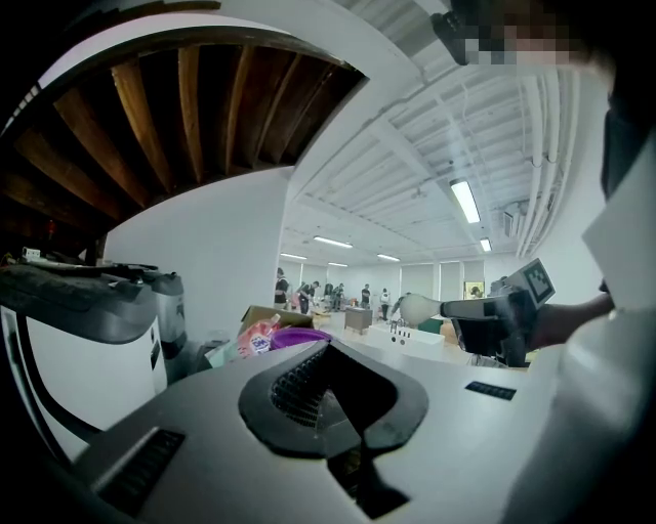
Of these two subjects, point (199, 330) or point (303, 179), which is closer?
point (199, 330)

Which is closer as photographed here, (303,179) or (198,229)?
(198,229)

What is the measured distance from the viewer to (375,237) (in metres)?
3.963

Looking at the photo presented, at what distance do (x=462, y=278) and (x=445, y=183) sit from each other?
4080 mm

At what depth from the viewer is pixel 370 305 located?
5078 mm

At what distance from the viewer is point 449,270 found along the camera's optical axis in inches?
175.18

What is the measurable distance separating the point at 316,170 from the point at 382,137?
2.570 feet

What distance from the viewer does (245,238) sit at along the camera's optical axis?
4.683 feet

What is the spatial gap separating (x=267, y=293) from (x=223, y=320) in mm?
509

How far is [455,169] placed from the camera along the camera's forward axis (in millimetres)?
1363

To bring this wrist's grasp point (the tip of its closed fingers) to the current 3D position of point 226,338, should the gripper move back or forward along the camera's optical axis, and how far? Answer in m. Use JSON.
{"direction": "forward", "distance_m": 0.849}

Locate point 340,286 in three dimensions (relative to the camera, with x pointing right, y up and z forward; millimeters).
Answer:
(480, -748, 5185)

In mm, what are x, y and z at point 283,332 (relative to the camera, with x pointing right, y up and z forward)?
(-129, -205, 433)

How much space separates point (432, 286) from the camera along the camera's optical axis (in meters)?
4.666

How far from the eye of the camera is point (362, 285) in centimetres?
530.7

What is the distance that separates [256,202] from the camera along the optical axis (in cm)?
148.5

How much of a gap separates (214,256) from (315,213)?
6.929 feet

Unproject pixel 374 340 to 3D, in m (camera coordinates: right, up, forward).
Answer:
(1.026, -1.635, 3.038)

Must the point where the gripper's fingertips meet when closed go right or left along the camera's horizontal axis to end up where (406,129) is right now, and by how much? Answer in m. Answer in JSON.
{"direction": "right", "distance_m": 0.751}

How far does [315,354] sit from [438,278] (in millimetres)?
5899

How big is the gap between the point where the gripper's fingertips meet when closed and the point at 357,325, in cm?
471.4

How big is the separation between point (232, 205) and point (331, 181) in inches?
55.34

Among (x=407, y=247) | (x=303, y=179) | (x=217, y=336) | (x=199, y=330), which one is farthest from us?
(x=407, y=247)

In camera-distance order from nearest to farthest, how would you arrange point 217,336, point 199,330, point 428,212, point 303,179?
point 217,336 < point 199,330 < point 303,179 < point 428,212

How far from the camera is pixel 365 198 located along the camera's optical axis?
7.950 feet

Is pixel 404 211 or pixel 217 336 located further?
pixel 404 211

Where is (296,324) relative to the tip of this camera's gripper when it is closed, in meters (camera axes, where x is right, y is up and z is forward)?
(-0.261, -0.464, 1.140)
